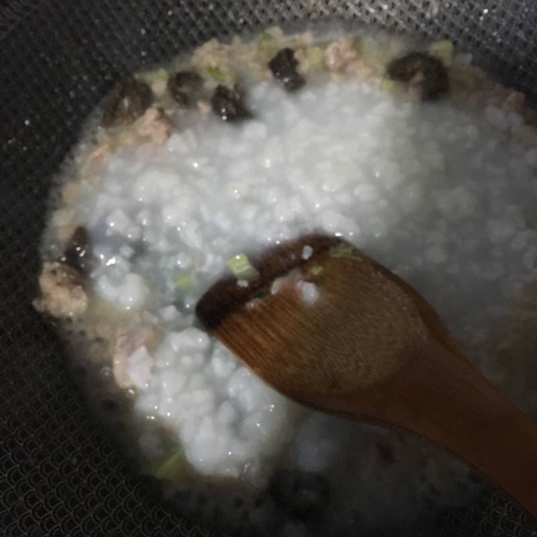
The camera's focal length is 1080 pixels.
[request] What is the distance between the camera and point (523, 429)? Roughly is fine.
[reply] 34 cm
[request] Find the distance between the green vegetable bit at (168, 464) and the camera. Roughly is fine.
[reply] 41 cm
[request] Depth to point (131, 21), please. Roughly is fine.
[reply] 48 cm
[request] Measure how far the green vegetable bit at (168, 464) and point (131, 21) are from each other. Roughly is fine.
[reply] 20 cm
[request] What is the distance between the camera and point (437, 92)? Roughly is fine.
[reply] 46 cm
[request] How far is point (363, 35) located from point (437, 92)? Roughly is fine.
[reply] 5 cm
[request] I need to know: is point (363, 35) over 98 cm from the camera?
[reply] no
